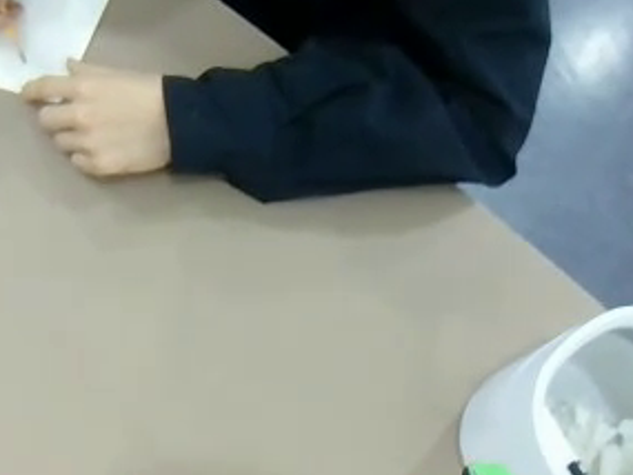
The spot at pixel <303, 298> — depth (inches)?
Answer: 22.8 in
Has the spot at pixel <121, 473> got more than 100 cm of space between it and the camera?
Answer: no
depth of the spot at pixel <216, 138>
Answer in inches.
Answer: 21.8 in
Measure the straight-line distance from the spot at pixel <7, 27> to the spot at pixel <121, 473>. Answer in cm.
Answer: 35.6 cm
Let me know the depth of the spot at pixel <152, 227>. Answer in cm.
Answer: 57.9 cm
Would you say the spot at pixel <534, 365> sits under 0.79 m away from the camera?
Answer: yes
